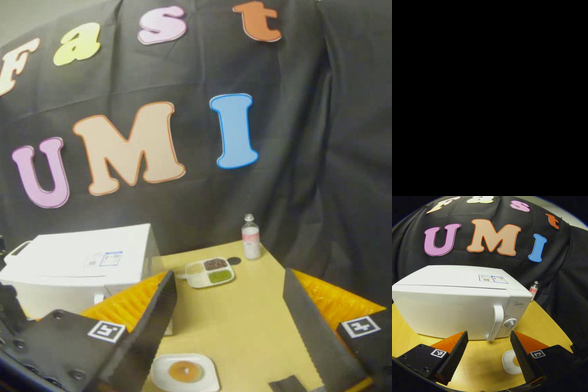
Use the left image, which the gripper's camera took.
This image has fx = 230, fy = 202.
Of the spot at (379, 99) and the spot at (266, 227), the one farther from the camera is the spot at (266, 227).
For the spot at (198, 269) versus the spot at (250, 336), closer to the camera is the spot at (250, 336).
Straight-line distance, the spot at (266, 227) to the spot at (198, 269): 363 mm.
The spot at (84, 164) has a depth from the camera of 723 mm.
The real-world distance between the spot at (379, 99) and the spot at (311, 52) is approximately 424 mm.
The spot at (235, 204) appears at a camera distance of 853 mm.
